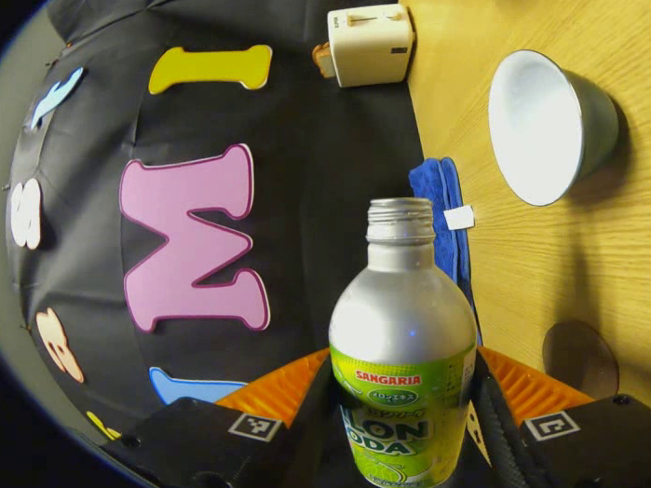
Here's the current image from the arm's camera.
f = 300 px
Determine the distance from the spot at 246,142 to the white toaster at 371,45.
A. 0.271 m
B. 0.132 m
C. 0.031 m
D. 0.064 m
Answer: A. 0.271 m
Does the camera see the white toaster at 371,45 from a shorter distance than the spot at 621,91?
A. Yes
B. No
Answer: B. No
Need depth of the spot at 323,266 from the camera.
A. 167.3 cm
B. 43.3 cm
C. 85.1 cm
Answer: B. 43.3 cm
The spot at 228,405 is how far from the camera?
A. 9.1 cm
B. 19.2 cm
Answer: A. 9.1 cm
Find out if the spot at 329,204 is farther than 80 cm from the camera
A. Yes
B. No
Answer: B. No
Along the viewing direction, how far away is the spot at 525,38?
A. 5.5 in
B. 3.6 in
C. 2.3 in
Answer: A. 5.5 in
